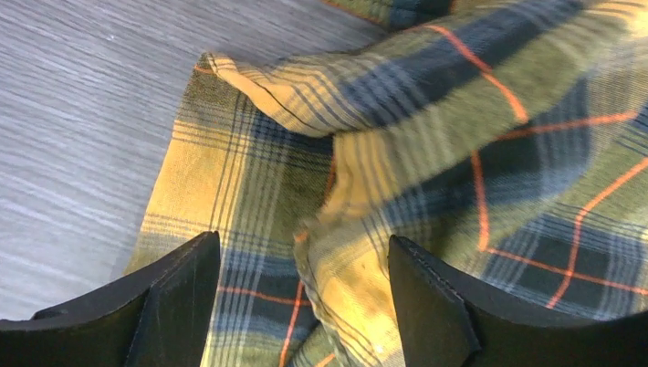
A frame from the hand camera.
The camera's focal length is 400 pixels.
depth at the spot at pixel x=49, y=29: 0.16 m
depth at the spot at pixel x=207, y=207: 0.18 m
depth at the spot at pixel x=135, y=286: 0.09 m
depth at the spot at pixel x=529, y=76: 0.12 m
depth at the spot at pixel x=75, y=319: 0.07 m
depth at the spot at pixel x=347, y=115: 0.12 m
